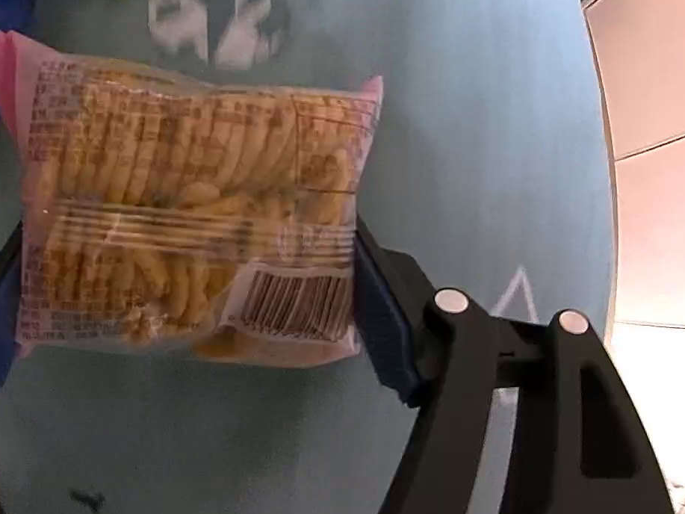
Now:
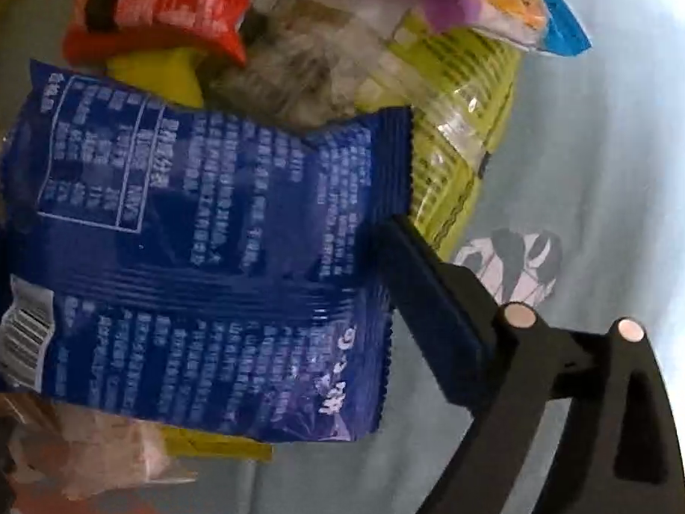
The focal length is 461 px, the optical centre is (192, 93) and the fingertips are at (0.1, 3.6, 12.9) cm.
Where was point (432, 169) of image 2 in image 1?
out of view
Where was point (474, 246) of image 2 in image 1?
out of view
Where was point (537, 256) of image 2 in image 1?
[253, 9]
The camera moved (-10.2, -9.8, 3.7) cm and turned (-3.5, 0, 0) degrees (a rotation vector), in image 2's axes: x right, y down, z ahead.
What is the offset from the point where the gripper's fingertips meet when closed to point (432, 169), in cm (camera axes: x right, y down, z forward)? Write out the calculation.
Match in image 1: out of view, so can't triangulate
Depth ≈ 12.1 cm
Right of the camera ≈ 7.1 cm
Down from the camera ≈ 2.2 cm
From the fingertips = (right, down, depth) - fingertips = (7.1, 2.2, 12.1) - (0.1, 3.6, 12.9) = (7.0, -1.4, -0.8) cm
Between the fingers? no
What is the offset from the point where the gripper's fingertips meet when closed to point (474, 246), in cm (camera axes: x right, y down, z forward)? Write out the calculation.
Match in image 1: out of view, so can't triangulate
Depth ≈ 12.7 cm
Right of the camera ≈ 9.5 cm
Down from the camera ≈ 5.1 cm
From the fingertips = (right, down, depth) - fingertips = (9.5, 5.1, 12.7) - (0.1, 3.6, 12.9) = (9.4, 1.5, -0.2) cm
Between the fingers? no
